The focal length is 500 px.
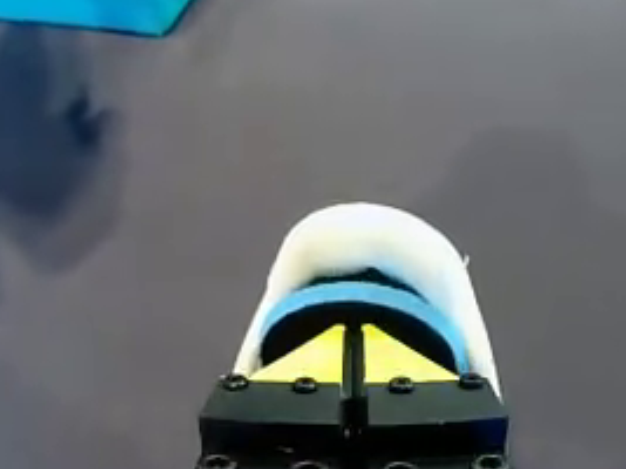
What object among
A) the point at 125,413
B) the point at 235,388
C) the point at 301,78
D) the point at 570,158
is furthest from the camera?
the point at 301,78

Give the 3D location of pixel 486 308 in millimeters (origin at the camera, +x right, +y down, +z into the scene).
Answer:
(78, 36, 215)

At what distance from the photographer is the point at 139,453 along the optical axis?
20.4 cm

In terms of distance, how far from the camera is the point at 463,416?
7.3 cm

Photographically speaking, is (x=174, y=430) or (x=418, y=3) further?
(x=418, y=3)

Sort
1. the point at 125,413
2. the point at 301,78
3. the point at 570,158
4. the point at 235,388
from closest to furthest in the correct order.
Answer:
1. the point at 235,388
2. the point at 125,413
3. the point at 570,158
4. the point at 301,78

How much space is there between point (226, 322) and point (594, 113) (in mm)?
232

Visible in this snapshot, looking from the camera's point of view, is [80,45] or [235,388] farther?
[80,45]

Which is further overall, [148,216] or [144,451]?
[148,216]

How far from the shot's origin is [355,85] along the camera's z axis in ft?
0.895

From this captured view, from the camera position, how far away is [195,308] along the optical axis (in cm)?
23.0

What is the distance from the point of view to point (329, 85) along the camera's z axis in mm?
275

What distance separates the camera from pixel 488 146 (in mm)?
248

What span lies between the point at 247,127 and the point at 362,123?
2.51 inches

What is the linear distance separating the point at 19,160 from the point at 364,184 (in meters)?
0.219

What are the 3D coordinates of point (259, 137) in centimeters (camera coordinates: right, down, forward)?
(-3.0, -5.3, 26.5)

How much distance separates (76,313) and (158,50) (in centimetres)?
17.7

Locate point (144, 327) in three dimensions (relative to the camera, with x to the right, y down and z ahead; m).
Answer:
(-0.082, 0.047, 0.228)

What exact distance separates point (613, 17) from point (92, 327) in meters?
0.382

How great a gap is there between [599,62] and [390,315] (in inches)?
10.15

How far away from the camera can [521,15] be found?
28.5 cm

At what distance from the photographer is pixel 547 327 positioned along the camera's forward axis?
0.681ft

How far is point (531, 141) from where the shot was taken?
0.807 ft
